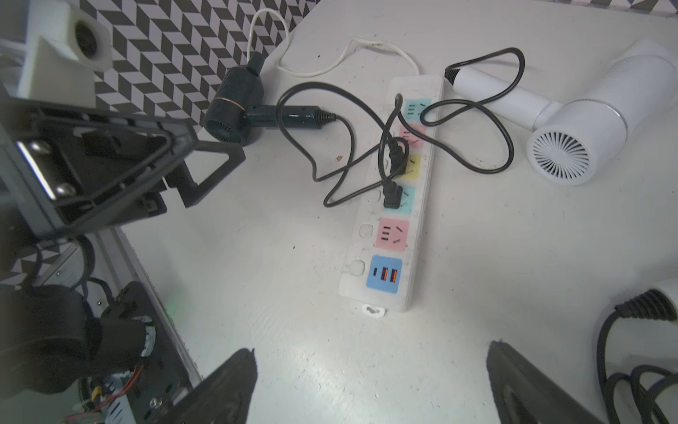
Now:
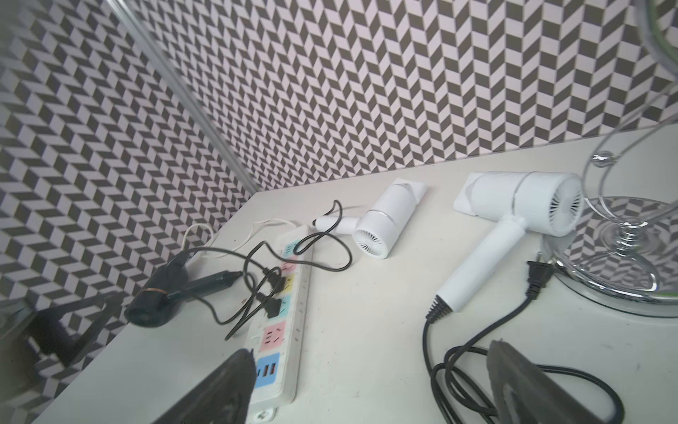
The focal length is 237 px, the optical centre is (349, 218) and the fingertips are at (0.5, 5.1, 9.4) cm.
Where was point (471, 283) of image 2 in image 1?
out of view
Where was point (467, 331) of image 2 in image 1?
[665, 347]
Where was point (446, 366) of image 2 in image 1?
[631, 379]
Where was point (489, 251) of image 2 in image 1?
out of view
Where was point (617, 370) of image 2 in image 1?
out of view
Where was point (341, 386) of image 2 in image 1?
[469, 326]
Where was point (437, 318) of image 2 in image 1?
[636, 316]
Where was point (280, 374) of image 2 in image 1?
[403, 287]
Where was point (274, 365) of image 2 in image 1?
[395, 272]
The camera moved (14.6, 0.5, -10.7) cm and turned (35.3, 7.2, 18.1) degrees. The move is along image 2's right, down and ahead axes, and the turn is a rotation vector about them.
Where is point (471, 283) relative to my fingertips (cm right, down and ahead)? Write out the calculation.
In image 1: out of view, so can't triangulate
Depth ~ 26.4 cm
Right of the camera ~ 13.5 cm
Down from the camera ~ 6.7 cm
From the fingertips = (right, down, depth) - fingertips = (13.5, 6.7, 26.4) - (0.5, 5.1, 9.4) = (13.0, 1.6, 17.0) cm
Between the fingers? no
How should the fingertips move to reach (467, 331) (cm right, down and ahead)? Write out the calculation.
In image 1: (665, 347)
Lens distortion: small
Corrected for the turn = (665, 347) rotated by (-35.3, -7.2, -18.1) degrees = (773, 418)
Shift in x = 773 - 467 = 306 px
Pixels from centre = 773 - 349 = 424 px
Depth = (focal length * move right - pixels from centre * move ahead) / shift = (237 * 14.6 - 424 * (-10.7)) / 306 = (3460.2 - (-4536.8)) / 306 = 7997 / 306 = 26.1 cm
Right of the camera ~ 12.9 cm
Down from the camera ~ 11.6 cm
From the fingertips = (right, down, depth) - fingertips = (12.9, 11.6, 26.1) - (0.5, 5.1, 9.4) = (12.4, 6.5, 16.7) cm
Between the fingers? no
